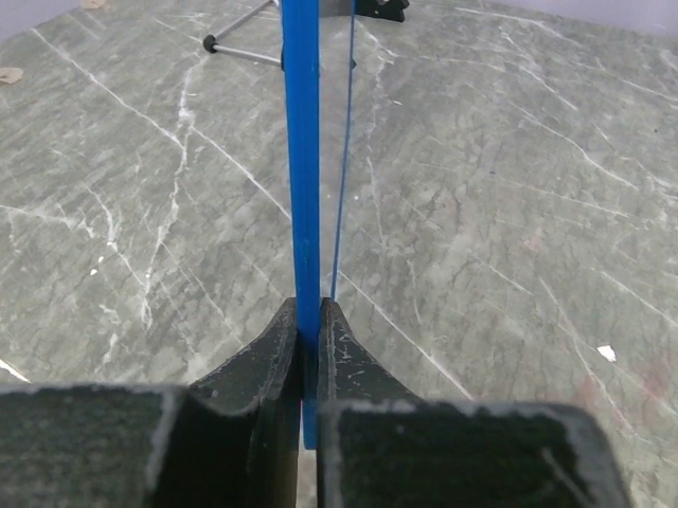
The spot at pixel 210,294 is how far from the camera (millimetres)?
273 mm
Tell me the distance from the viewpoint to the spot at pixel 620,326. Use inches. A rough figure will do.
10 in
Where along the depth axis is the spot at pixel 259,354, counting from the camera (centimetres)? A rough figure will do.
10 cm
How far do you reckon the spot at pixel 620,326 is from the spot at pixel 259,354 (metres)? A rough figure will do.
0.24 m
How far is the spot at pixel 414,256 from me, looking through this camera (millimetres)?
293 mm
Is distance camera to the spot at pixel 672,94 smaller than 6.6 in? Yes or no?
no
